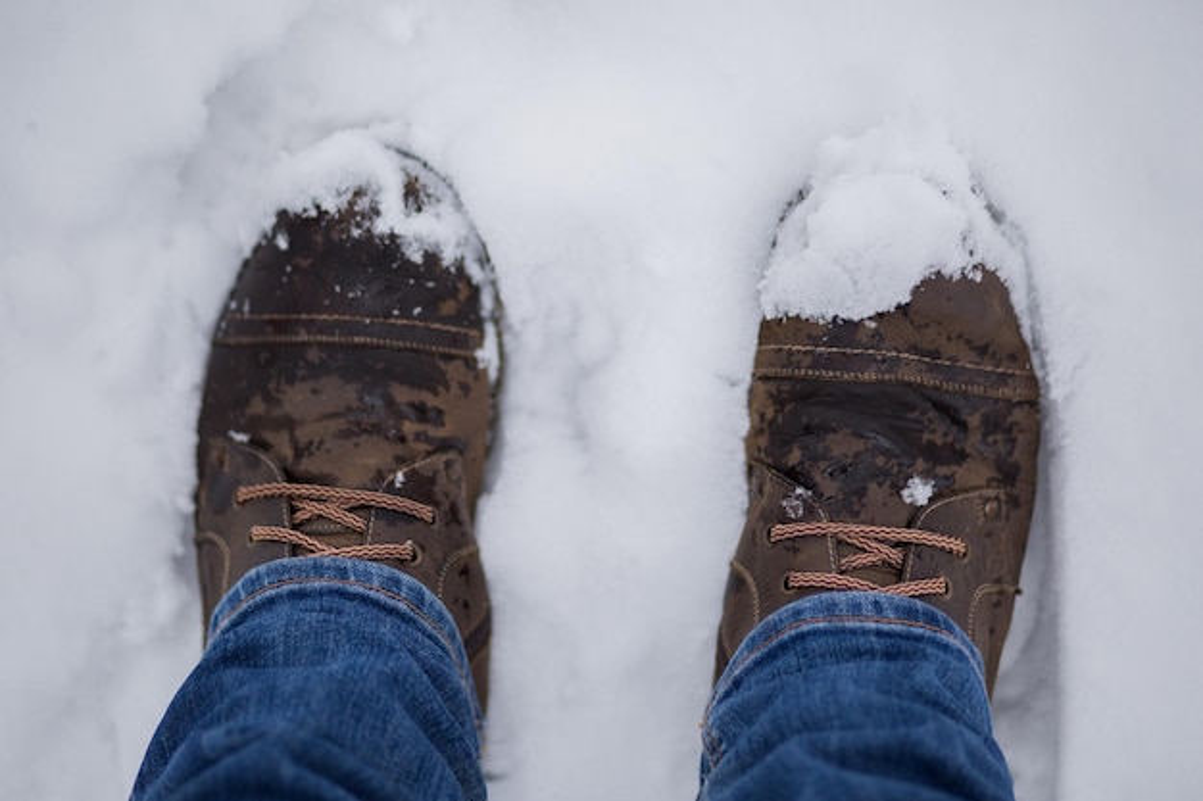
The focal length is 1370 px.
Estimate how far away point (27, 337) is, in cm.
54.0
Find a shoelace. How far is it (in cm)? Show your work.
Pixel: (337, 513)
Edges: (235, 502), (433, 521)
Size in the image = √((433 - 235)² + (521 - 502)²) = 199 px
Physical size ≈ 7.4 cm
Depth = focal length × physical size / size in the image = 1370 × 7.4 / 199 = 50.9 cm
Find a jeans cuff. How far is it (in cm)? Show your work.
Pixel: (850, 617)
Edges: (744, 638), (952, 619)
Size in the image = √((952 - 744)² + (638 - 619)²) = 209 px
Physical size ≈ 7.1 cm
Depth = focal length × physical size / size in the image = 1370 × 7.1 / 209 = 46.5 cm
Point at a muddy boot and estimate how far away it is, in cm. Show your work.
Pixel: (354, 396)
Edges: (339, 554), (381, 146)
Size in the image = √((381 - 339)² + (554 - 146)²) = 410 px
Physical size ≈ 15.8 cm
Depth = focal length × physical size / size in the image = 1370 × 15.8 / 410 = 52.8 cm
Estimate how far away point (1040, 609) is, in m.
0.545
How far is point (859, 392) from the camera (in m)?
0.511
